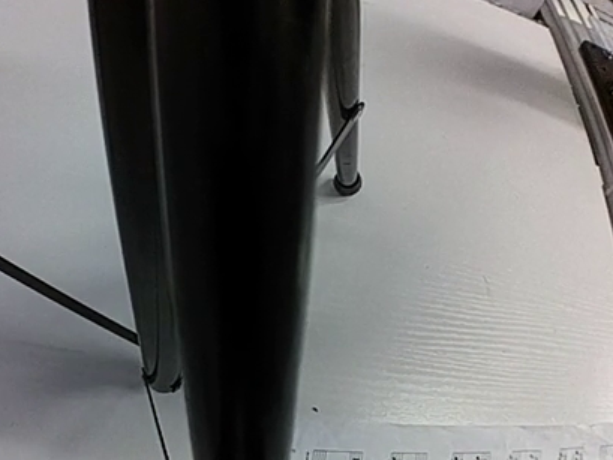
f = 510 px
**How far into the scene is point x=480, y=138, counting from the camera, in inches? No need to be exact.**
around 16in

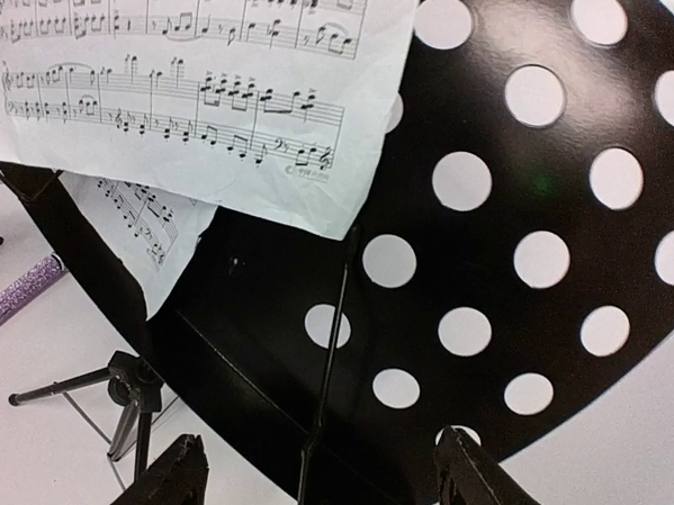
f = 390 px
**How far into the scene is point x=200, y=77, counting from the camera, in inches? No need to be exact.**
around 5in

